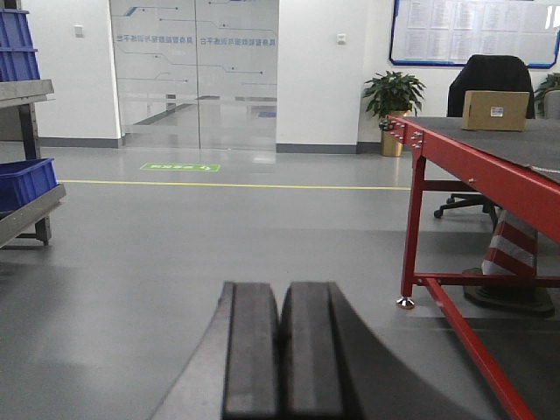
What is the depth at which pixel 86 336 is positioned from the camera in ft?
5.31

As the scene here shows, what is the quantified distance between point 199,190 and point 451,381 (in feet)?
8.03

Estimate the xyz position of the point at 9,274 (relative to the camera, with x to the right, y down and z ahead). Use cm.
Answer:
(-130.0, 36.9, 207.4)

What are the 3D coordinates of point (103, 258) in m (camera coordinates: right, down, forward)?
(-0.920, 0.319, 2.244)

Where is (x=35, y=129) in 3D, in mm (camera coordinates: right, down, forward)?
(-1258, -343, 2220)

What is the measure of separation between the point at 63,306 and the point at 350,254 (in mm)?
1404

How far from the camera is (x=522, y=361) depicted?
1.51m

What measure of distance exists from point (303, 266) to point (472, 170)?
1.19m

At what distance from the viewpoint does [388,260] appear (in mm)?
2300

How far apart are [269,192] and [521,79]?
74.50 inches

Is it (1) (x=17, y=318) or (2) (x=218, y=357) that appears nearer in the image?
(2) (x=218, y=357)

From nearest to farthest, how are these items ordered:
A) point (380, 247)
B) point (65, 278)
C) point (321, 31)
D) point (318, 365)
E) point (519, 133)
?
point (318, 365)
point (519, 133)
point (65, 278)
point (380, 247)
point (321, 31)

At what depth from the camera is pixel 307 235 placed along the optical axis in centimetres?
258.8

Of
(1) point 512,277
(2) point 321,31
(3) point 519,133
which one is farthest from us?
(2) point 321,31

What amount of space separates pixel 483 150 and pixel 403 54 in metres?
4.11

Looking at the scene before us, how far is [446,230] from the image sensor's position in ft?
9.04

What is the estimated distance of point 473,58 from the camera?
2866mm

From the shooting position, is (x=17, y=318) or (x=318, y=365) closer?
(x=318, y=365)

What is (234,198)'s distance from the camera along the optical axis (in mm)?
3273

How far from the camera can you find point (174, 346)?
1.57 m

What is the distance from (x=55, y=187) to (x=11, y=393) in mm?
1087

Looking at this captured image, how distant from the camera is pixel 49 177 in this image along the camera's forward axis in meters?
2.12

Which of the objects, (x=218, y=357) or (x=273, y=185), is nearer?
(x=218, y=357)
